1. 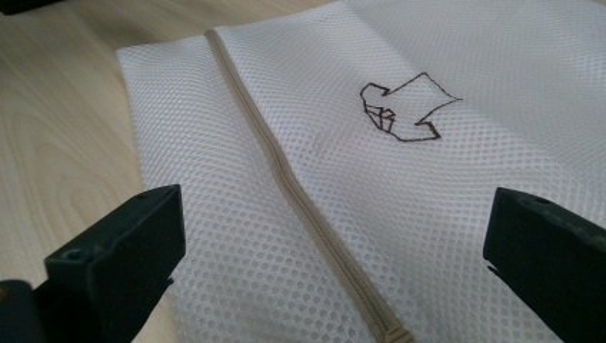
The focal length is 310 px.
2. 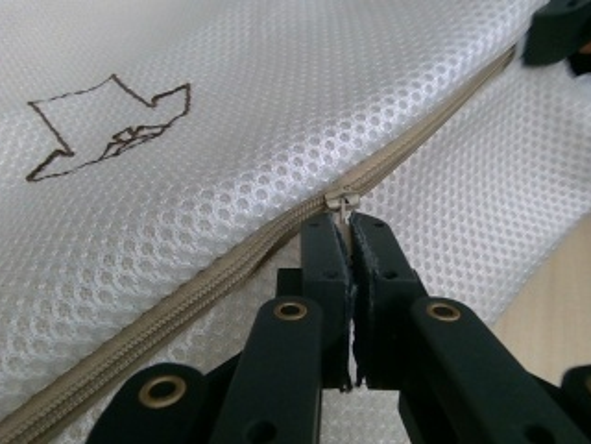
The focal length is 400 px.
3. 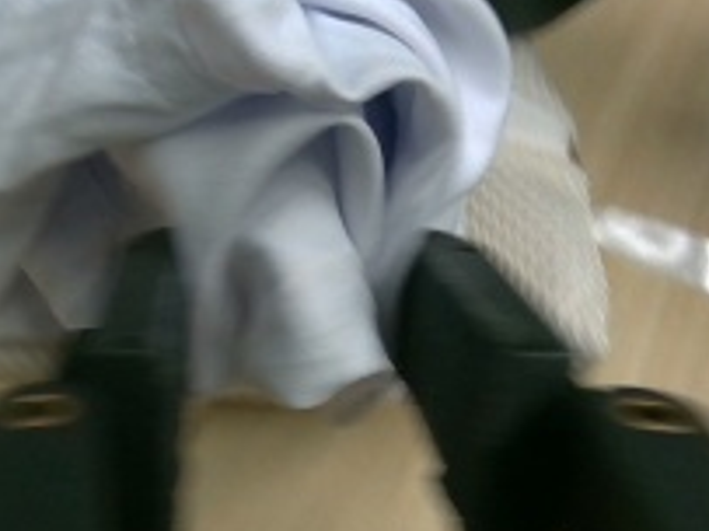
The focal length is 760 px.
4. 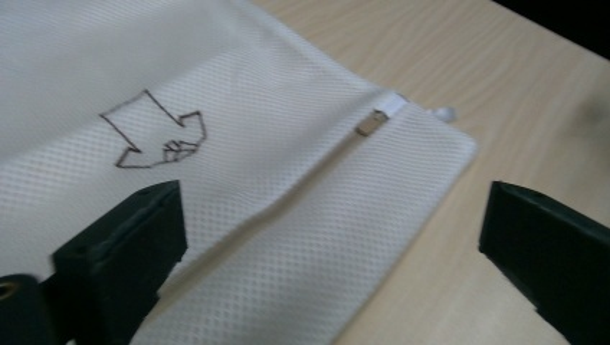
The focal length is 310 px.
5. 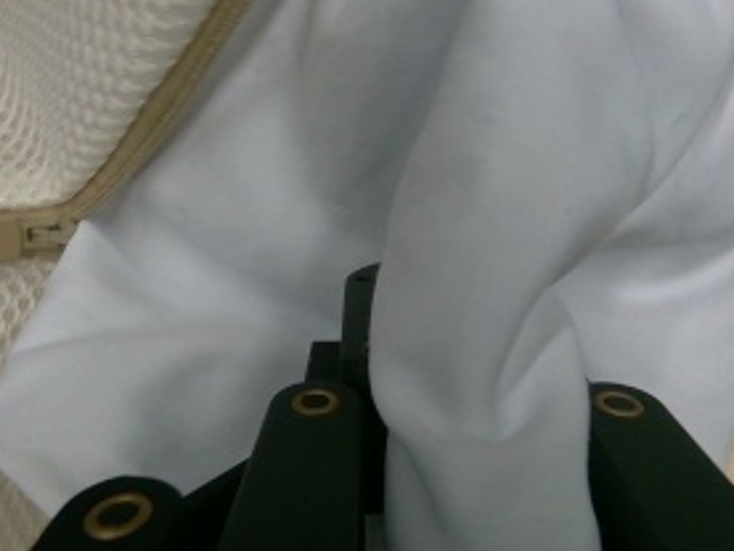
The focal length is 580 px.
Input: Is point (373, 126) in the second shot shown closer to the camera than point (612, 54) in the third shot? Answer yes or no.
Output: Yes.
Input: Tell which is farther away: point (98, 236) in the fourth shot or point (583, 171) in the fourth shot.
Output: point (583, 171) in the fourth shot
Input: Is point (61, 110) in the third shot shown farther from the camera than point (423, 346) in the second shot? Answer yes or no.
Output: Yes.
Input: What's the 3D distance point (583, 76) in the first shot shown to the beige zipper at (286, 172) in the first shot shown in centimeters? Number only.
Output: 21.6
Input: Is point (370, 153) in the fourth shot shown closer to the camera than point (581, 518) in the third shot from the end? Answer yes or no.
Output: No.
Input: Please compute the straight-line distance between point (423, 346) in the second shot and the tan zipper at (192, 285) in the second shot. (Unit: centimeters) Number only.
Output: 5.4
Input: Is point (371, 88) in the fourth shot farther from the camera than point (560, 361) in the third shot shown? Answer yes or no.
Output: Yes.
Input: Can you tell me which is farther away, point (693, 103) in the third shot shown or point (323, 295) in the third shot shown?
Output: point (693, 103) in the third shot shown
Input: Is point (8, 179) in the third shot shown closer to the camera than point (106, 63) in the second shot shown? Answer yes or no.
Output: Yes.
